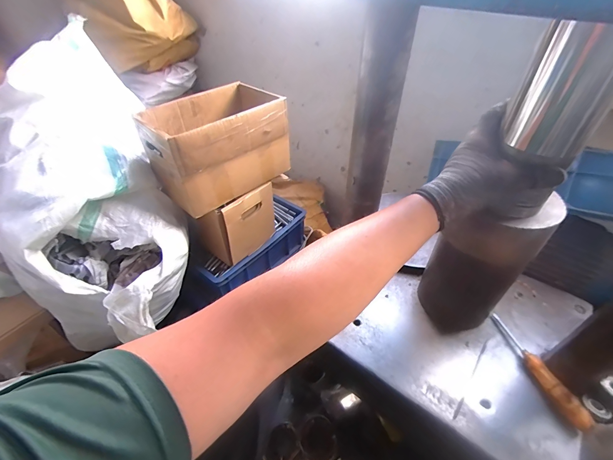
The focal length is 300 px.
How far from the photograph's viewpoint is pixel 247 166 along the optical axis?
0.736 meters

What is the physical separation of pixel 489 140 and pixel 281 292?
0.310 m

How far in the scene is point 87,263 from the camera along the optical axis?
661 mm

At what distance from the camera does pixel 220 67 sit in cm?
129.3

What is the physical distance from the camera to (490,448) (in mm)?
418

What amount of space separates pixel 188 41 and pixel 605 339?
154.2 cm

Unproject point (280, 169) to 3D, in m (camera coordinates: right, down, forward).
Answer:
(-0.069, -0.164, 0.818)

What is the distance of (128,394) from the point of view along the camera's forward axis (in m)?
0.198

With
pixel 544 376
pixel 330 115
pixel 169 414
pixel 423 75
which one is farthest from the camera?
pixel 330 115

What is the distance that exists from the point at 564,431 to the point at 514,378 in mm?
81

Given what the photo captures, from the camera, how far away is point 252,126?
68.8 centimetres

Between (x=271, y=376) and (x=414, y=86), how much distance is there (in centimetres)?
95.1

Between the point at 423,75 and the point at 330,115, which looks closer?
the point at 423,75

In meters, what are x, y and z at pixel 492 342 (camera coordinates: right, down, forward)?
(0.326, 0.198, 0.530)

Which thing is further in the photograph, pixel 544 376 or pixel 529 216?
pixel 544 376

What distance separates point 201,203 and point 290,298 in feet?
1.688

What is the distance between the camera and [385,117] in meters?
0.426

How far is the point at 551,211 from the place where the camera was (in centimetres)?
39.9

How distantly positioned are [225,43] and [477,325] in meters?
1.382

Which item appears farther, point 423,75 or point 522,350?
point 423,75

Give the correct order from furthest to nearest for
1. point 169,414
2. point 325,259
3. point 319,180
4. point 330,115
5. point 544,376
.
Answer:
1. point 319,180
2. point 330,115
3. point 544,376
4. point 325,259
5. point 169,414

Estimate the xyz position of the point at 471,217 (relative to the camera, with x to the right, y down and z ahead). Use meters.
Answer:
(0.210, -0.016, 0.384)

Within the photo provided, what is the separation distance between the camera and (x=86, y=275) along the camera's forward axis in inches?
26.15
